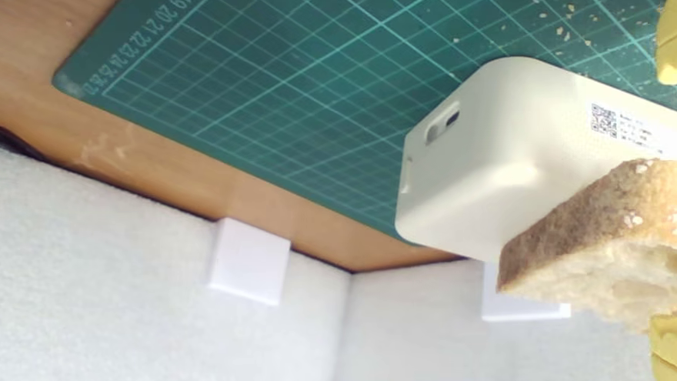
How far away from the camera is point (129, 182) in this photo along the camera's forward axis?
47.8 centimetres

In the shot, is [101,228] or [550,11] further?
[101,228]

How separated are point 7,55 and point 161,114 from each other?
86 millimetres

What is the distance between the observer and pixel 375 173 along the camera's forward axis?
1.262 feet

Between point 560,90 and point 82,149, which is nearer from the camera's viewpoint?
point 560,90

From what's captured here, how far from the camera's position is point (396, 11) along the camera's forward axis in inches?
9.43

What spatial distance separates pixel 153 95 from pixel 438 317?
0.316m

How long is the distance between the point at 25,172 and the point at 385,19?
325 millimetres

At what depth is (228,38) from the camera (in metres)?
0.274

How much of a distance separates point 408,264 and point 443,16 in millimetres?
362

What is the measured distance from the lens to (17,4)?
28.2 centimetres

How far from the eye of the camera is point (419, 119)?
31.2 centimetres

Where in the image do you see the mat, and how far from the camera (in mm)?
(334, 68), 282 mm

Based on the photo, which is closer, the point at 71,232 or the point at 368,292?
the point at 71,232

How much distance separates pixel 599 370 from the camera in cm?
39.2

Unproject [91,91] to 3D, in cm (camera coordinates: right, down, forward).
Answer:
(-14.4, -5.7, 34.1)

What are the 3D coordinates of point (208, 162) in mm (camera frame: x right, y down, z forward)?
(-95, -20, 418)

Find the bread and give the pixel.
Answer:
[626, 245]

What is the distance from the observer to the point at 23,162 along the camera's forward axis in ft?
1.440
